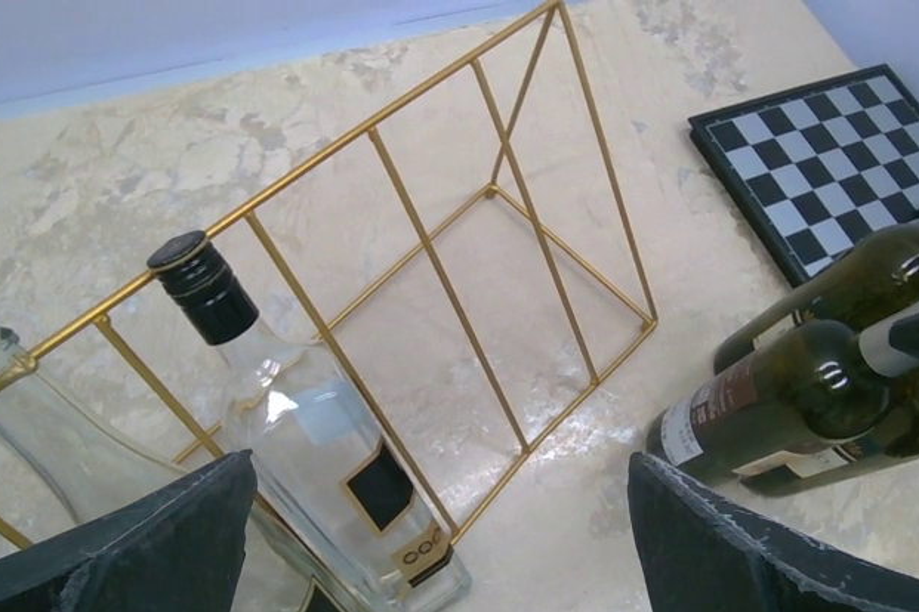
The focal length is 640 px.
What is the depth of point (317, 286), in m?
0.53
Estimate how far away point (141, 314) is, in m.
0.49
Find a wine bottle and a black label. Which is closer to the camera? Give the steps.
Wine bottle: pixel (881, 280), depth ≈ 39.7 cm
Black label: pixel (379, 484), depth ≈ 34.2 cm
Depths: 34.2 < 39.7
Answer: black label
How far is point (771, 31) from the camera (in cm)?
77.3
